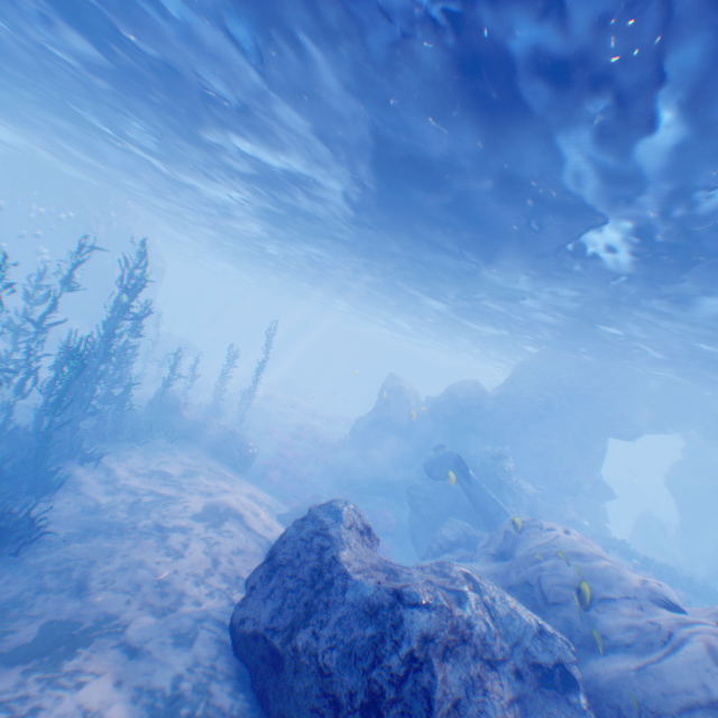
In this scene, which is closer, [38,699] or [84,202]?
[38,699]

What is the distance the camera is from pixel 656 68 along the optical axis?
567 centimetres

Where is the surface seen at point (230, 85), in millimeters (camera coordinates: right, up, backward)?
(-3536, 7520, -9883)

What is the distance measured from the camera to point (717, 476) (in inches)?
1124

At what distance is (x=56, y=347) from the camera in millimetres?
26203

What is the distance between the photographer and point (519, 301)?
1877 centimetres

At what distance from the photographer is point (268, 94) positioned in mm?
9680

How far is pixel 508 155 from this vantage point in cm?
869

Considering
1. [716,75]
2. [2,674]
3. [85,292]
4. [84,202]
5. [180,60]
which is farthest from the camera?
[85,292]

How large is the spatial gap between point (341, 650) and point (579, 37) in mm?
9832

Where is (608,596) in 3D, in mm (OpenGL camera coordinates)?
(5370, -5104, -7723)

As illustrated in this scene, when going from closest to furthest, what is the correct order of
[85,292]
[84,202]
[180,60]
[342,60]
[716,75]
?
[716,75], [342,60], [180,60], [84,202], [85,292]

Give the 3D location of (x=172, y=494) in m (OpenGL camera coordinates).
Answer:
(-6.22, -4.50, -11.96)

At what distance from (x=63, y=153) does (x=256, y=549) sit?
87.1 ft

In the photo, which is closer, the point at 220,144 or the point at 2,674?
the point at 2,674

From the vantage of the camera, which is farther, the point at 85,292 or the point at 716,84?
the point at 85,292

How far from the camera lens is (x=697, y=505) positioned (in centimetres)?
2947

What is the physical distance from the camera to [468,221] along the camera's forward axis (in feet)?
41.1

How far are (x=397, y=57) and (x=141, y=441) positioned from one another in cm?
1733

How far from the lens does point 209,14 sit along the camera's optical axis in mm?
7746

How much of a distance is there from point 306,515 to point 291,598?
189cm

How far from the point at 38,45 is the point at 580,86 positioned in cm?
1573

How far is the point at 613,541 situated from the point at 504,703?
22.4 m
